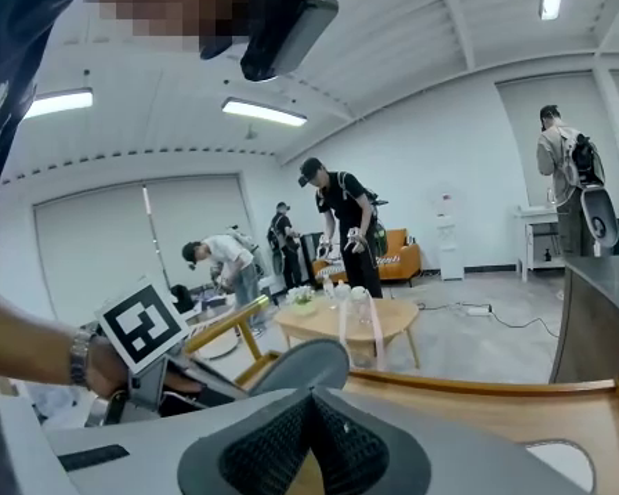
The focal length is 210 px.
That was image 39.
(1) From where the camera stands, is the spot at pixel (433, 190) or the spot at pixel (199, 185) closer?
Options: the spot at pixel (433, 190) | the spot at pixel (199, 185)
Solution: the spot at pixel (433, 190)
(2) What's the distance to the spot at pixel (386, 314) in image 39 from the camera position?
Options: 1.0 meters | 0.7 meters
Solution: 1.0 meters
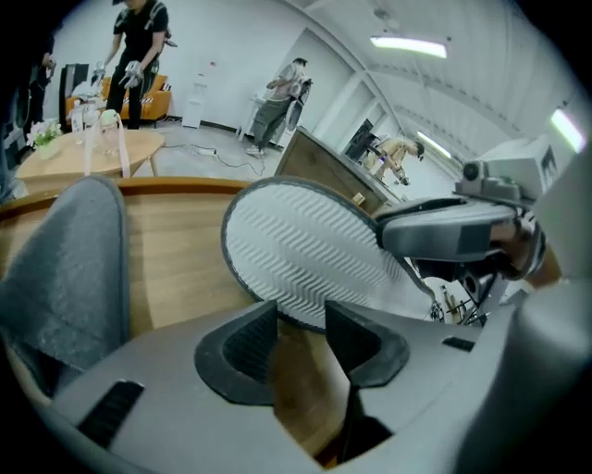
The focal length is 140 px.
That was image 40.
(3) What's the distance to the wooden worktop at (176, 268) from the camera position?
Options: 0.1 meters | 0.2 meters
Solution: 0.1 meters
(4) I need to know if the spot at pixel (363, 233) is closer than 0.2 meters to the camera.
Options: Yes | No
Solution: Yes
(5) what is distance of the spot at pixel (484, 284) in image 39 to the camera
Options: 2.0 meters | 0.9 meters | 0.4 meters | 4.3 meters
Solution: 2.0 meters
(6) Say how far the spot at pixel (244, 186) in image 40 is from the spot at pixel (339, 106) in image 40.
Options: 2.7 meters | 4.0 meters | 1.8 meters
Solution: 4.0 meters
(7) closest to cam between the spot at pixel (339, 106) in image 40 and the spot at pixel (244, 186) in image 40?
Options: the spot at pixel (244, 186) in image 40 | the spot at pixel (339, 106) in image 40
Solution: the spot at pixel (244, 186) in image 40
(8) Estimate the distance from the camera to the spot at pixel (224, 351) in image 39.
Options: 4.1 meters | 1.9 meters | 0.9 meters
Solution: 1.9 meters
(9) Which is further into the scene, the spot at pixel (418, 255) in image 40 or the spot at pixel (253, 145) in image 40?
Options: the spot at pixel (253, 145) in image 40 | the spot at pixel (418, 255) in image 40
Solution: the spot at pixel (253, 145) in image 40
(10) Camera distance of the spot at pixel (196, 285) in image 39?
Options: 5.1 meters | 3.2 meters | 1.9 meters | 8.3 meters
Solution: 3.2 meters
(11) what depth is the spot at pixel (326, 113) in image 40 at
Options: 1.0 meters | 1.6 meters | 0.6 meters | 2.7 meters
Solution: 2.7 meters
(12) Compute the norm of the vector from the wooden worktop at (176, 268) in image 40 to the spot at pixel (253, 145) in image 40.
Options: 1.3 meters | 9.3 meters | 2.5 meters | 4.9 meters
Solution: 2.5 meters
